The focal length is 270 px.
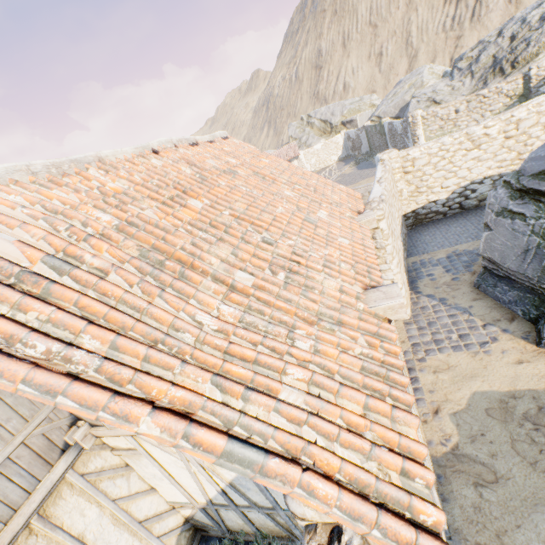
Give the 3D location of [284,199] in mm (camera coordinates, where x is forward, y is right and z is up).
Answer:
(5184, 235, 1385)

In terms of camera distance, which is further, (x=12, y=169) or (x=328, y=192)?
(x=328, y=192)

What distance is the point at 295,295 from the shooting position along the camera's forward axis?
109 inches

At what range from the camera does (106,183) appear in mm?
3293

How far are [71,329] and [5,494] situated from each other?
8.17ft

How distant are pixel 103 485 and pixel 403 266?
26.0 feet

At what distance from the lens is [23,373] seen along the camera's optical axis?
55.2 inches

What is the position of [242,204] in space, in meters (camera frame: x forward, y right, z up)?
(4.19, -0.46, 1.04)

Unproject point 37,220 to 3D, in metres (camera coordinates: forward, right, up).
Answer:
(2.38, -2.05, 0.46)

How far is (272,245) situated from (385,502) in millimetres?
2677

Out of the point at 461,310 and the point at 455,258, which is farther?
the point at 455,258

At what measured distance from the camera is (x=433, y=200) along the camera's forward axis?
10.8 metres

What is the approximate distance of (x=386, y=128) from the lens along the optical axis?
927 inches

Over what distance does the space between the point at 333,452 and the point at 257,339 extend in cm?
89

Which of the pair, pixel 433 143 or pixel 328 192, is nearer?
pixel 328 192

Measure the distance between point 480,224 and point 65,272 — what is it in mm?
11638

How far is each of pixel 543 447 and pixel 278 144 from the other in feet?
240

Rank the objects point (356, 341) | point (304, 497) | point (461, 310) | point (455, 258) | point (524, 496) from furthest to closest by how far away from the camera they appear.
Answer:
point (455, 258), point (461, 310), point (524, 496), point (356, 341), point (304, 497)

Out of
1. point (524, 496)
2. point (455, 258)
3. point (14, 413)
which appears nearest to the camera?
point (14, 413)

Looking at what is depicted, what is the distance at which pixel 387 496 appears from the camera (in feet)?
5.25

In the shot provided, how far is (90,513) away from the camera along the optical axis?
3.43 m

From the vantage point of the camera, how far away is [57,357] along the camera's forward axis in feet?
5.13

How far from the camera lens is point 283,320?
8.02 ft
